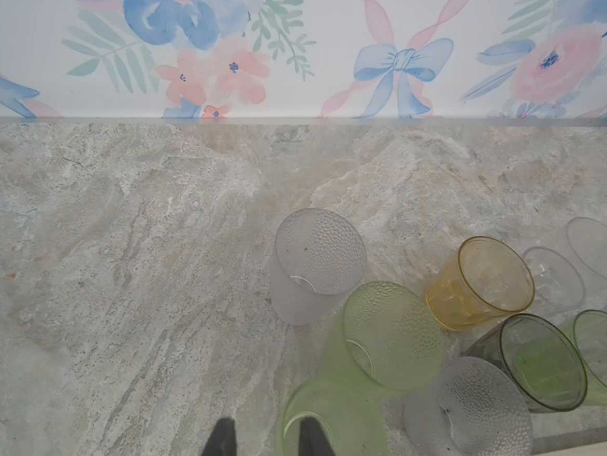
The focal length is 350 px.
Q: distance camera the marbled grey-beige tabletop near (52, 293)
Give it in cm.
A: 31.1 centimeters
Q: i need the depth for the pale green dimpled tumbler near (357, 428)
Give it in cm.
A: 24.1 centimeters
Q: What's the z-distance of the smoky grey tumbler near (538, 363) from the camera? Give it in cm.
A: 34.7 centimeters
Q: what depth is the point at (238, 193) at
Give it in cm.
A: 42.2 centimeters
Q: Depth-wise, which is further back, the point at (441, 436) or the point at (257, 315)?
A: the point at (257, 315)
Q: How far back from the lens is the point at (408, 391)? Give it in cm.
A: 24.5 centimeters
Q: Where along the depth axis is the point at (402, 79), counting from the camera? Give it in cm.
A: 54.5 centimeters
Q: How far does the point at (589, 60) lie from the point of view of this shot? Give it in cm.
A: 61.3 centimeters
